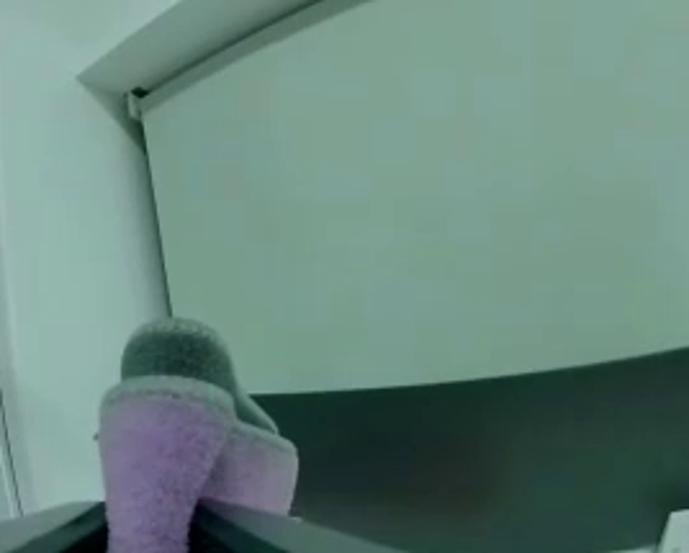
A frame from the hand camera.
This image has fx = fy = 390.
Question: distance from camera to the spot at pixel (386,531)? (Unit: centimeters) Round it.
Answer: 53 cm.

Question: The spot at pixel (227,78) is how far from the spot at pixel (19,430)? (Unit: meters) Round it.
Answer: 0.87 m.

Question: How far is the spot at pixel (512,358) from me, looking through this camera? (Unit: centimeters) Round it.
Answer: 70 cm.

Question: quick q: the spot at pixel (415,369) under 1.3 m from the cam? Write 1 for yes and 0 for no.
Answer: 1

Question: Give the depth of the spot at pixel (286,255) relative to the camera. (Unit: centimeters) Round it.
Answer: 79 cm.

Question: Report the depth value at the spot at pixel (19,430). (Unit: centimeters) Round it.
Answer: 44 cm.

